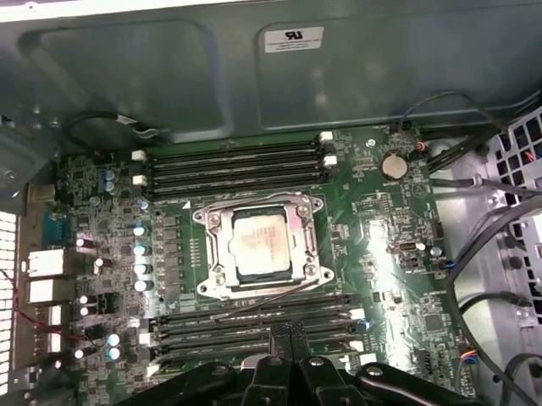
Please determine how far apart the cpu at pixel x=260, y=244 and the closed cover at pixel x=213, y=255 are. Approx. 36 millimetres
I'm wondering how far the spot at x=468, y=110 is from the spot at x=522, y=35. Approx. 93 millimetres
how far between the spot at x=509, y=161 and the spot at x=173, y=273 Approx. 280 millimetres
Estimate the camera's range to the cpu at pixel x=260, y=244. Approx. 253 millimetres
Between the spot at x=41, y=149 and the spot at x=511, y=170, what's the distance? Approx. 346 millimetres
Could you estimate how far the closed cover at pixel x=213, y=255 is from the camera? Approx. 254 millimetres
